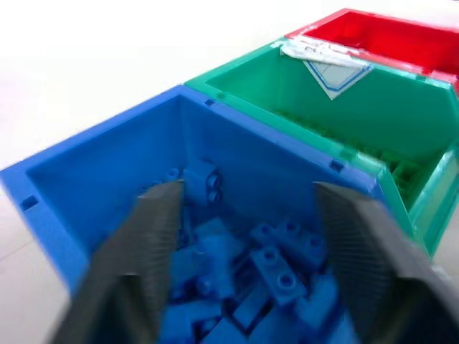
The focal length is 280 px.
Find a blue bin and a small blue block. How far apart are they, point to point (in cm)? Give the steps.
Blue bin: pixel (195, 129), depth ≈ 20.3 cm
Small blue block: pixel (249, 308), depth ≈ 14.6 cm
Gap across the image ≈ 10.8 cm
Depth gap = 20.3 − 14.6 = 5.7 cm
Distance = √(gap across the image² + depth gap²) = √(10.8² + 5.7²) = 12.2 cm
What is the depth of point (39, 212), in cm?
12.1
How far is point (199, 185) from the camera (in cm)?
20.7
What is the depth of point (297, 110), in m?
0.314
